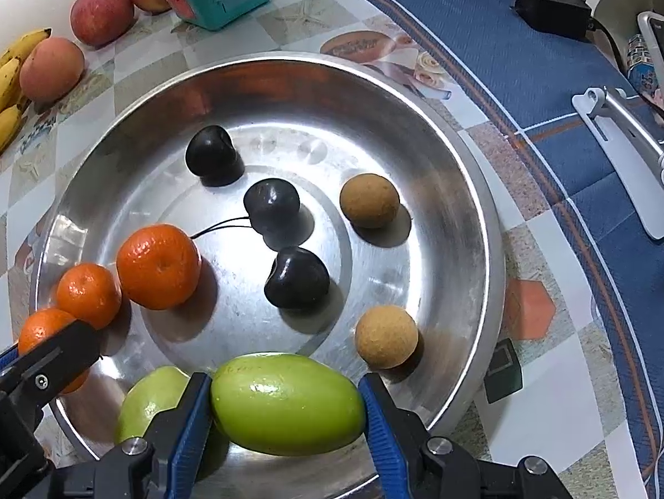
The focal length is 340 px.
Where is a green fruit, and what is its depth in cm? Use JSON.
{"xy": [282, 404], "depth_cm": 10.1}
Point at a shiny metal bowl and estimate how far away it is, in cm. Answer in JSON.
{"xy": [316, 122], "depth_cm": 16.8}
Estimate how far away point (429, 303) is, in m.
0.14
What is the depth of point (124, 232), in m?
0.19
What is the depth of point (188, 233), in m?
0.18
